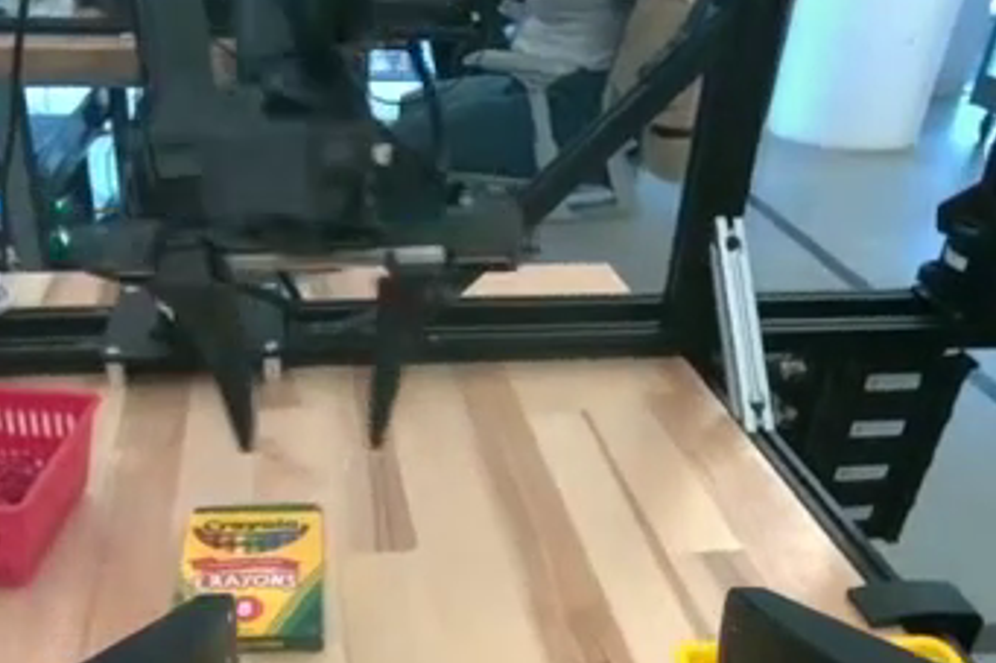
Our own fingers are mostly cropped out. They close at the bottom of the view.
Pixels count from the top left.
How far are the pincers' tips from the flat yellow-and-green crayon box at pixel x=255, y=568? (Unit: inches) Straight-line range from the fingertips to the flat yellow-and-green crayon box at pixel x=255, y=568: 15 in.
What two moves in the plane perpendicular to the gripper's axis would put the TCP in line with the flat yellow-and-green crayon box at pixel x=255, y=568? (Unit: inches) To line the gripper up with the flat yellow-and-green crayon box at pixel x=255, y=568 in its own frame, it should move 3 in left and 6 in down.
